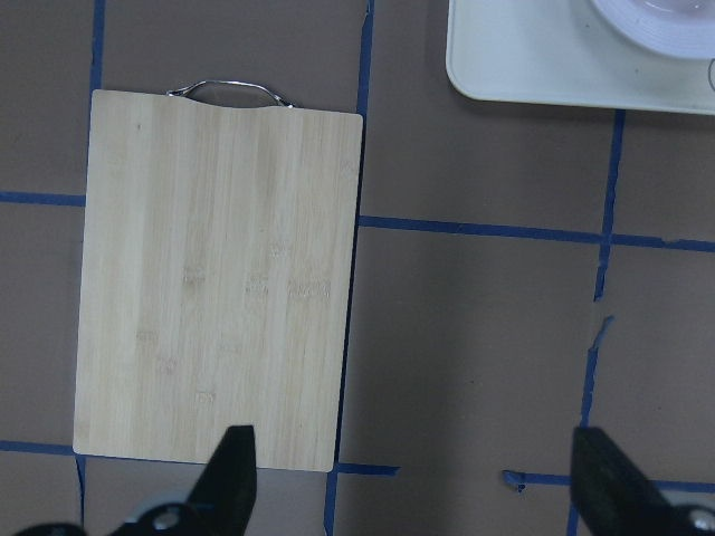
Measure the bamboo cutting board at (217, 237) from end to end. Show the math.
Physical span ≈ 32.8 cm
Endpoints: (200, 461), (227, 109)
Span in pixels = √((227 − 200)² + (461 − 109)²) = 353 px
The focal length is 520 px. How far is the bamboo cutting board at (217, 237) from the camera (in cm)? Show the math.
Depth = focal length × physical span ÷ span in pixels = 520 × 32.8 ÷ 353 = 48.3 cm
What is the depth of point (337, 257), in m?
0.48
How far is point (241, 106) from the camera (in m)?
0.47
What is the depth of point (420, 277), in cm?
48.7
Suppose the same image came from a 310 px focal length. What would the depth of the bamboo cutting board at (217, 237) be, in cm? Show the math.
Depth = focal length × physical span ÷ span in pixels = 310 × 32.8 ÷ 353 = 28.8 cm
